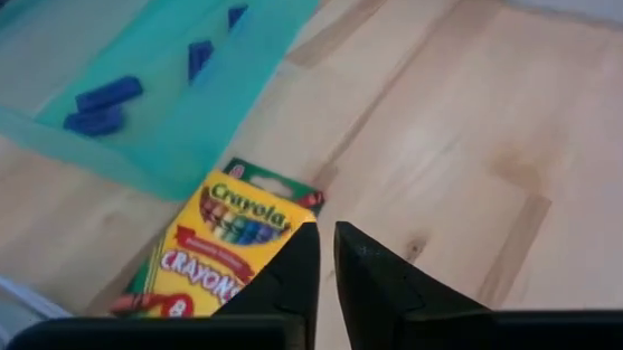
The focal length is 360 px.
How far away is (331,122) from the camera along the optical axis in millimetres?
251

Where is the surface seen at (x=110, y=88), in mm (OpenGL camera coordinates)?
(-158, 68, -280)

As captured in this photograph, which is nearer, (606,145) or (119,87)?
(606,145)

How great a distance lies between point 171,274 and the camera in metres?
0.192

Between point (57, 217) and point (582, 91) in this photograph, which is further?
point (582, 91)

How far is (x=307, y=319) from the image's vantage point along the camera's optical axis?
2.31 inches

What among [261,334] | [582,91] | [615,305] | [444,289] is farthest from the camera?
[582,91]

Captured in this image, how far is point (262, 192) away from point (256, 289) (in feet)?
0.493

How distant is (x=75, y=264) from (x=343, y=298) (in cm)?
18.8

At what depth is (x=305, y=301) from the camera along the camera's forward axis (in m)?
0.062

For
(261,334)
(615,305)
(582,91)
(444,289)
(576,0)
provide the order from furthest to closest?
(576,0), (582,91), (615,305), (444,289), (261,334)

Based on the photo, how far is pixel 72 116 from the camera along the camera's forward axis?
26.9 cm

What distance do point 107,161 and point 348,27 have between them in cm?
21.2

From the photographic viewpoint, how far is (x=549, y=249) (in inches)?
7.57

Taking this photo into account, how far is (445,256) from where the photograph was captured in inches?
7.66

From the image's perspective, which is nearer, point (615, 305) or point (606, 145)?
point (615, 305)

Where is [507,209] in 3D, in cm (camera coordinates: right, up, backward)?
(10.9, -1.9, -20.7)

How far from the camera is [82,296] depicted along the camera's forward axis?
0.647 feet

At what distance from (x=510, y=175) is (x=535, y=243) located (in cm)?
4.3

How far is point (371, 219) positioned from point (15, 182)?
246 mm

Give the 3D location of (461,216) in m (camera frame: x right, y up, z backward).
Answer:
(0.084, -0.023, -0.206)

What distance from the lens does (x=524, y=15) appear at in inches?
11.58

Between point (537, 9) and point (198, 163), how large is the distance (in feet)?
0.929
